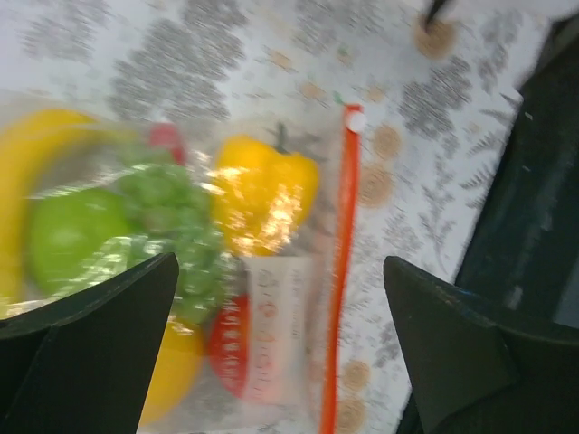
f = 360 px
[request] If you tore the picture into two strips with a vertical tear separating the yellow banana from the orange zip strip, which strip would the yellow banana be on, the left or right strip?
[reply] left
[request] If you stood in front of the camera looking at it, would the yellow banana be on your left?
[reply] no
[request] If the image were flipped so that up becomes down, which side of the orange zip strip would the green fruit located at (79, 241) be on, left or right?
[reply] left
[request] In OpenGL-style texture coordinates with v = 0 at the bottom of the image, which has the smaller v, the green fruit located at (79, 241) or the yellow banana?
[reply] the green fruit
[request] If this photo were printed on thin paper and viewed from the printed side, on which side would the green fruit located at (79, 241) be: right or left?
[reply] left
